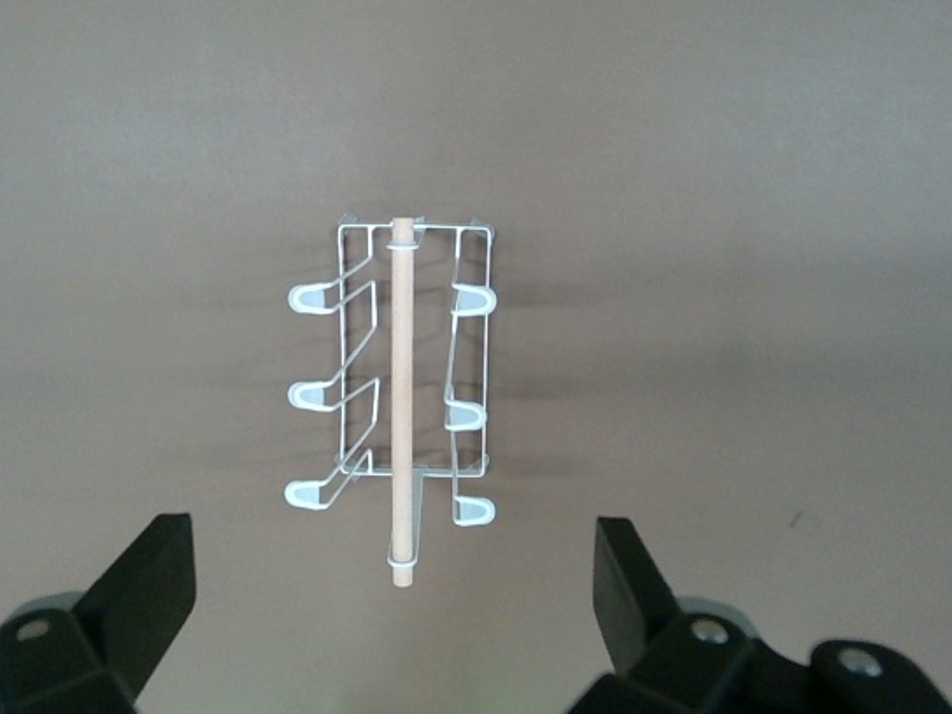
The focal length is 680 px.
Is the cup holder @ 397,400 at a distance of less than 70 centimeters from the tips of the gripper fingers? Yep.
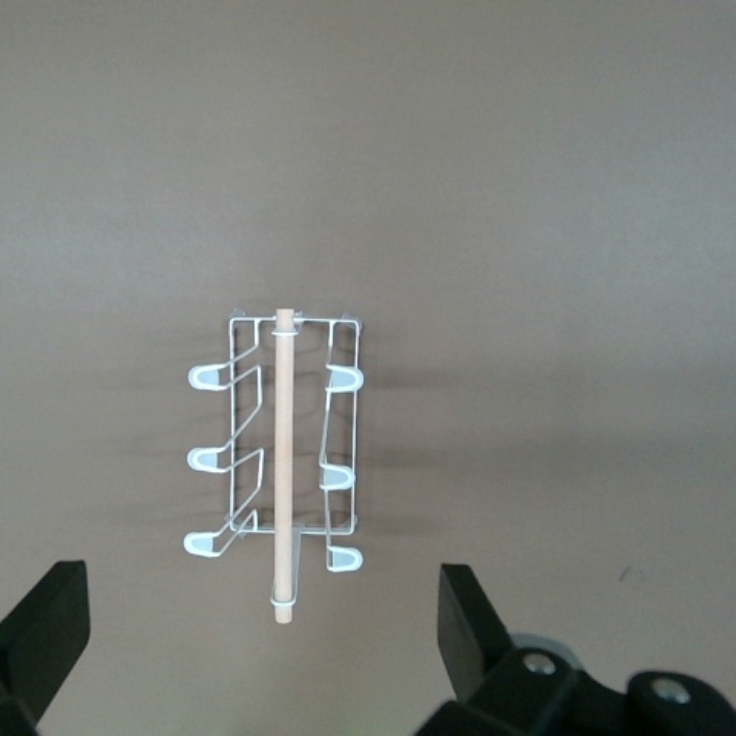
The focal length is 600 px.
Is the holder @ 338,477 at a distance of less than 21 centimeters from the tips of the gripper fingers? Nope.
